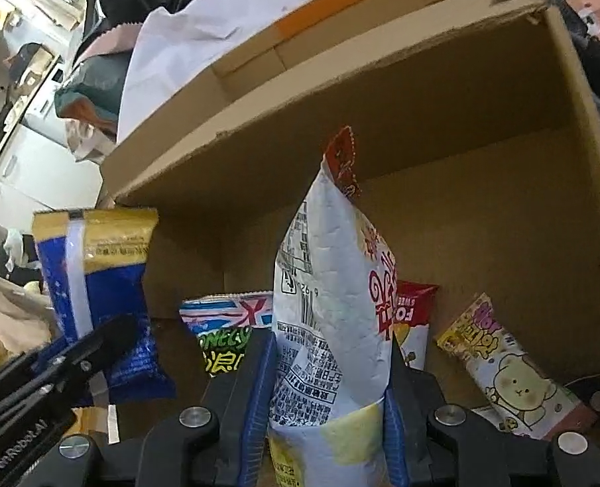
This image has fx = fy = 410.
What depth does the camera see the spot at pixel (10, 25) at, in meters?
Around 2.15 meters
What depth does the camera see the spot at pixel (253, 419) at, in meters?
Around 0.08 meters
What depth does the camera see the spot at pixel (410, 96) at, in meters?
Around 0.16 meters
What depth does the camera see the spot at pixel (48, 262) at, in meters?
Around 0.19 meters
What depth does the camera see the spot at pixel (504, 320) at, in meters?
Around 0.19 meters
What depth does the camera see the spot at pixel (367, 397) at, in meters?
Around 0.09 meters
